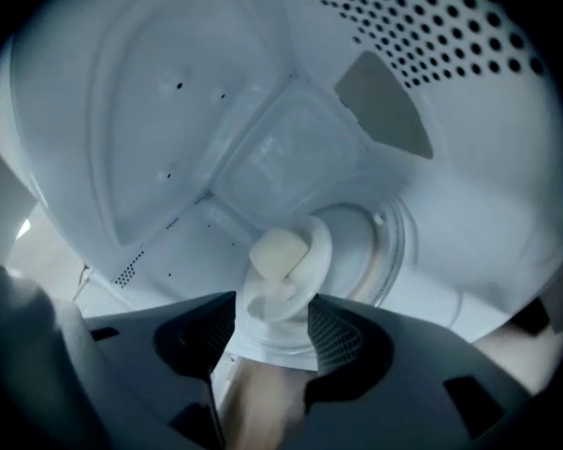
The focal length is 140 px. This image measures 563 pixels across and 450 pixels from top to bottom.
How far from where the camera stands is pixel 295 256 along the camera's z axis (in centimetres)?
14.4

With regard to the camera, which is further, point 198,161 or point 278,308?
point 198,161

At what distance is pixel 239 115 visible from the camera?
16.7 centimetres

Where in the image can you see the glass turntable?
(390, 242)

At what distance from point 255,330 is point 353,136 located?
0.996 ft

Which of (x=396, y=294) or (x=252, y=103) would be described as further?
(x=252, y=103)

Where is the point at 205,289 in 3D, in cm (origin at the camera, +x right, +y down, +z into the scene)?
(-12.1, 10.5, 19.6)

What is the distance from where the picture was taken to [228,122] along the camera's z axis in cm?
16.4

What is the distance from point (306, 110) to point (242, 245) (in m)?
0.287

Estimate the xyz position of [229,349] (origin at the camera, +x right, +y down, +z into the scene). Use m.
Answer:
(-0.068, 0.169, 0.146)

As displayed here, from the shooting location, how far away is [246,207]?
1.048 feet

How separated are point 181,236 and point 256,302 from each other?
16.7 cm

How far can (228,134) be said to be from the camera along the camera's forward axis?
0.188 meters

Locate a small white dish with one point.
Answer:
(317, 259)

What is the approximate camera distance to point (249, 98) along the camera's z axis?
0.148 m

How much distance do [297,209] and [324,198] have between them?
6.3cm

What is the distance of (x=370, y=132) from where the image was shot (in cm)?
12.5

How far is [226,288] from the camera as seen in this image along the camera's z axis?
0.223 meters

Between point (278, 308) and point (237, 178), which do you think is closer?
point (278, 308)
